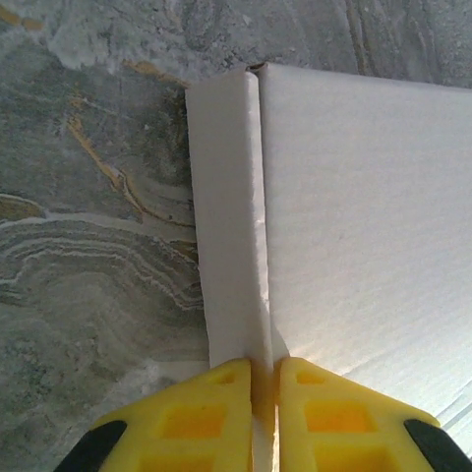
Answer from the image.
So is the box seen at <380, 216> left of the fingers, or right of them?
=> right
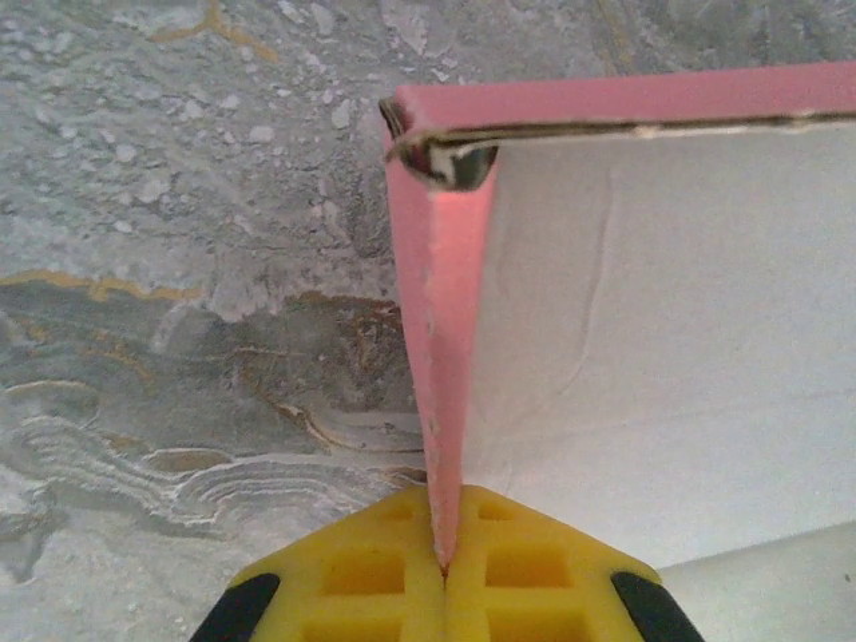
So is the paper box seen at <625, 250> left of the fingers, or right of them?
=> right
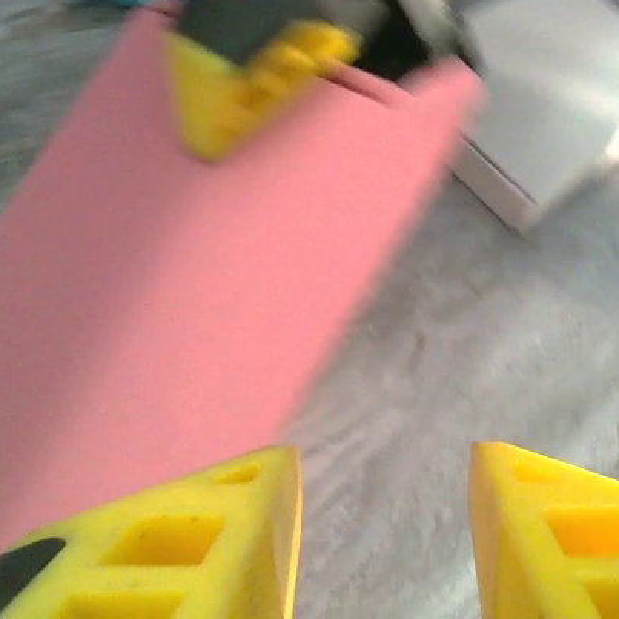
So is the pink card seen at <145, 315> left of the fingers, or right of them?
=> left
